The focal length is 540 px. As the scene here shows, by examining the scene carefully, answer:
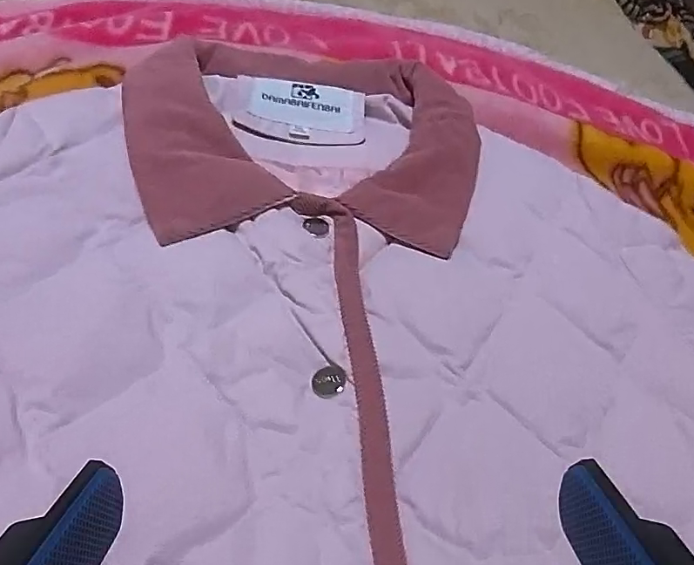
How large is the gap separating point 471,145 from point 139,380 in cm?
25.5

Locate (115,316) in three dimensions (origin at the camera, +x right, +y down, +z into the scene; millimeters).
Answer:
(-102, 14, 220)

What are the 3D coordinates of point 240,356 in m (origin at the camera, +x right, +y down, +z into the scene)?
(-0.045, 0.031, 0.222)

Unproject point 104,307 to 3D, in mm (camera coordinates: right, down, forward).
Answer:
(-108, 10, 222)

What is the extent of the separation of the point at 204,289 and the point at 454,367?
12.0 centimetres

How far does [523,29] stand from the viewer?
71.0 centimetres

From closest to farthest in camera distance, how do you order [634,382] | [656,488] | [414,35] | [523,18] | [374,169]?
[656,488], [634,382], [374,169], [414,35], [523,18]

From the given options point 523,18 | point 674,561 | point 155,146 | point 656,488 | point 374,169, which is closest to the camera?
point 674,561

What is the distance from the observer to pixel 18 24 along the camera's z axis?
1.313 feet

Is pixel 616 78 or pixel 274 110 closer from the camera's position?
pixel 274 110

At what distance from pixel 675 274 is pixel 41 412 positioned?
0.379 meters

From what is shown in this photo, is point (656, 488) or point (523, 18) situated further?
point (523, 18)

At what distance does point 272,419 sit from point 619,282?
0.747 ft

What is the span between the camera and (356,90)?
0.380 meters

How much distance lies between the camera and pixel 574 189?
1.179 feet

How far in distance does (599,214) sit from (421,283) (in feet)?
0.544

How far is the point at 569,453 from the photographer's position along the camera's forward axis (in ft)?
0.717

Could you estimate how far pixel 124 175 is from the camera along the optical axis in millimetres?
274

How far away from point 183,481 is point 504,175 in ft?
0.907

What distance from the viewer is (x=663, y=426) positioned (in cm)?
23.6

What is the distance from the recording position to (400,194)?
1.006ft

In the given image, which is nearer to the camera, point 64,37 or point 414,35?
point 64,37

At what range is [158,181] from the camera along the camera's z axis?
273mm
